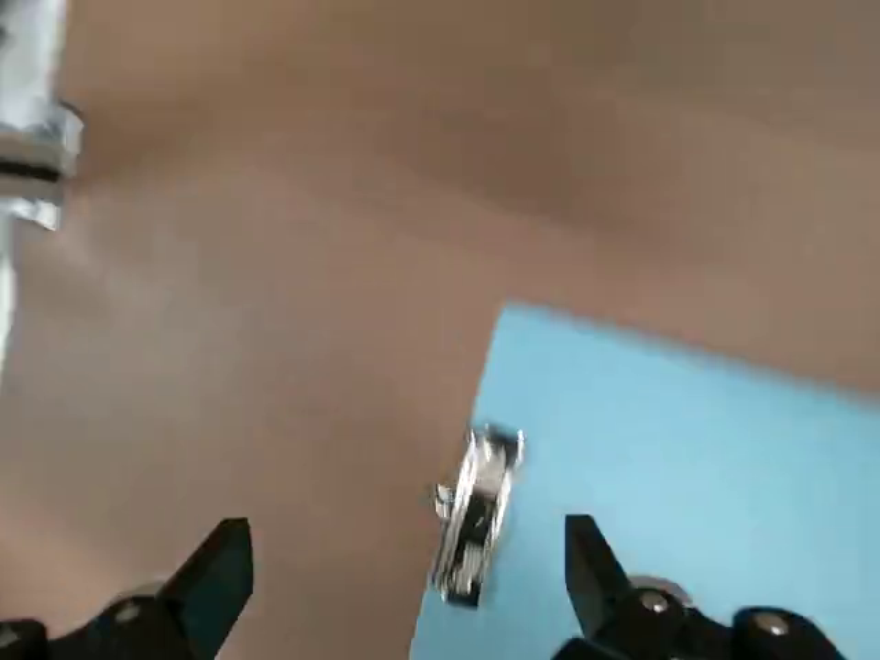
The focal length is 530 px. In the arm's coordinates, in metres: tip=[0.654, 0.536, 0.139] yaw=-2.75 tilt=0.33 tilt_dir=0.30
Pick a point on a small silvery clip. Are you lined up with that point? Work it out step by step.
Small silvery clip: pixel (469, 509)
Where the gripper would land: (506, 416)
Offset right in the picture ≈ -0.019 m
Offset up in the picture ≈ -0.052 m
Picture right, in the arm's axes = (cos(yaw), sin(yaw)) = (cos(-2.75), sin(-2.75)) = (-0.924, -0.382)
Picture up, in the arm's axes = (-sin(yaw), cos(yaw)) = (0.382, -0.924)
Move = offset right × picture right + offset up × picture up = -0.019 × (-0.924, -0.382) + (-0.052) × (0.382, -0.924) = (-0.002, 0.055) m
Goal = tip + move = (0.654, 0.536) + (-0.002, 0.055) = (0.652, 0.591) m
Distance to move = √((-0.002)² + 0.055²) = 0.055 m
Lined up (within 0.02 m)? 0.055 ≥ 0.02, so no
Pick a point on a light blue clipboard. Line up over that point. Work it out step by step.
Light blue clipboard: pixel (725, 475)
Where the gripper would land: (506, 416)
Offset right in the picture ≈ 0.104 m
Offset up in the picture ≈ -0.021 m
Picture right, in the arm's axes = (cos(yaw), sin(yaw)) = (cos(-2.75), sin(-2.75)) = (-0.924, -0.382)
Picture up, in the arm's axes = (-sin(yaw), cos(yaw)) = (0.382, -0.924)
Move = offset right × picture right + offset up × picture up = 0.104 × (-0.924, -0.382) + (-0.021) × (0.382, -0.924) = (-0.104, -0.020) m
Goal = tip + move = (0.654, 0.536) + (-0.104, -0.020) = (0.550, 0.516) m
Distance to move = √((-0.104)² + (-0.020)²) = 0.106 m
Already lined up (within 0.02 m)? 0.106 ≥ 0.02, so no
